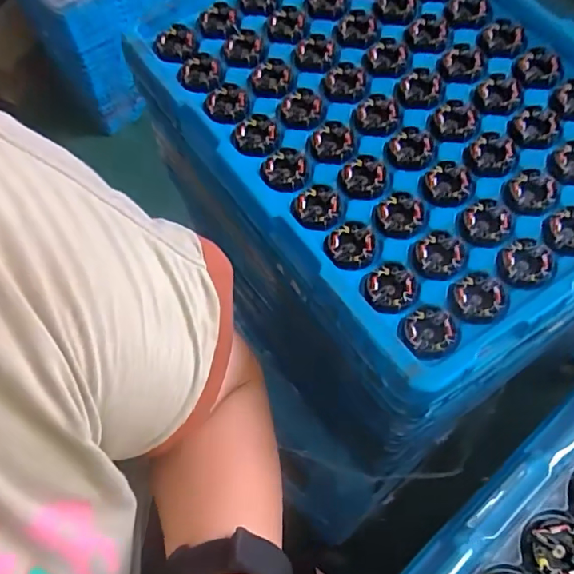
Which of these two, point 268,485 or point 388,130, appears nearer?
point 268,485

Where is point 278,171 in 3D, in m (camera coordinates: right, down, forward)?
(-0.004, -0.075, 0.355)

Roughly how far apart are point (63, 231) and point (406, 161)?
24.7 cm

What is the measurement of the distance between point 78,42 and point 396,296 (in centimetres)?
127.3

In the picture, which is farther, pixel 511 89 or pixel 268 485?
pixel 511 89

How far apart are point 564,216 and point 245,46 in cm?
26.6

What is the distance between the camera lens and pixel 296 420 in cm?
59.6

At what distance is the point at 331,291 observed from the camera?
29.9 cm

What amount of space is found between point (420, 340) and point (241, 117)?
0.21 meters

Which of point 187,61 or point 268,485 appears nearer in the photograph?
point 268,485

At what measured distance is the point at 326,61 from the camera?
40.3 centimetres

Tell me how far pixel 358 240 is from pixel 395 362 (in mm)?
90

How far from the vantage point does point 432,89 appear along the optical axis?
383 mm

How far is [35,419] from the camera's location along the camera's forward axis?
0.17m

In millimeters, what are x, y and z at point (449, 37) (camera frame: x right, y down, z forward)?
(126, -183, 407)

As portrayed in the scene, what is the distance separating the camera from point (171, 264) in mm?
245

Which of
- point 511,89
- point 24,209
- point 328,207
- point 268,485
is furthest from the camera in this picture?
point 511,89

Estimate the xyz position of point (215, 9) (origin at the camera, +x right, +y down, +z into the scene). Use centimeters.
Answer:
(-5.5, -21.4, 43.6)

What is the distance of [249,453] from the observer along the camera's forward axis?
0.31m

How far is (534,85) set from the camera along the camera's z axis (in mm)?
380

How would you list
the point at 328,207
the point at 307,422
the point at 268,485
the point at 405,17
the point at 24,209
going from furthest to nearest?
the point at 307,422
the point at 405,17
the point at 328,207
the point at 268,485
the point at 24,209

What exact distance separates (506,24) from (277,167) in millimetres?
212

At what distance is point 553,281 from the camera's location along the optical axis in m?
0.30
